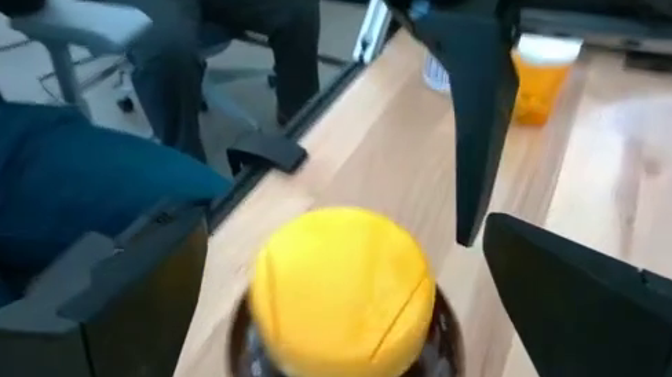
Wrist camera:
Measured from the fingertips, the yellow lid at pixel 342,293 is 15 millimeters away.
